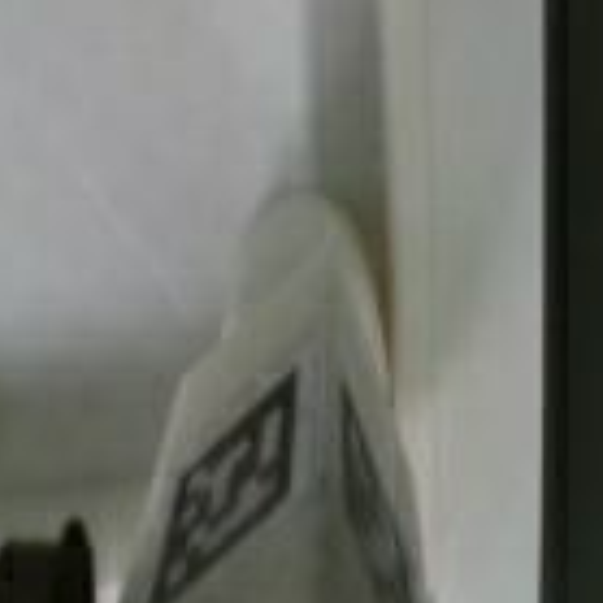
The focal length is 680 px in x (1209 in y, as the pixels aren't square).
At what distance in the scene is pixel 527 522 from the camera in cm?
13.7

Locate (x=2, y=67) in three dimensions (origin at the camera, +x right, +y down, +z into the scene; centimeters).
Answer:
(-6.3, -2.8, 14.7)

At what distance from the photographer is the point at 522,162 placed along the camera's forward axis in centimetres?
12.3

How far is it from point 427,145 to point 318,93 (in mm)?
32

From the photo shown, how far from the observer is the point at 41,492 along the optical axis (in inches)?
6.44

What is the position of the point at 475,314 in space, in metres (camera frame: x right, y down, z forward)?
(0.033, 0.001, 0.129)

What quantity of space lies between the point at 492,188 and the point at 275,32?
0.165 feet

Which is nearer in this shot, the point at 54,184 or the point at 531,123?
the point at 531,123

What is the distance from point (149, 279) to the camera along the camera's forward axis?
0.508ft

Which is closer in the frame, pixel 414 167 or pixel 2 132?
pixel 414 167

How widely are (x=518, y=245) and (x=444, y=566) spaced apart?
40mm

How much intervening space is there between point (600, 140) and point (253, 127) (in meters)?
0.08

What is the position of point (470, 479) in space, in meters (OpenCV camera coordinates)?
(0.033, 0.020, 0.135)

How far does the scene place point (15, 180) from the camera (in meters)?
0.15

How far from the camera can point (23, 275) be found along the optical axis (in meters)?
0.15

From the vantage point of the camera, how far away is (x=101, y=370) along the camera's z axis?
0.16 metres

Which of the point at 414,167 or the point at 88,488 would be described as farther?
the point at 88,488

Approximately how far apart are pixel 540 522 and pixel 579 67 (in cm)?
5.6

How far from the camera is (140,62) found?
0.480 feet

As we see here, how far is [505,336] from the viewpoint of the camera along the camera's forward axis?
0.424ft

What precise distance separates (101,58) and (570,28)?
0.10 metres
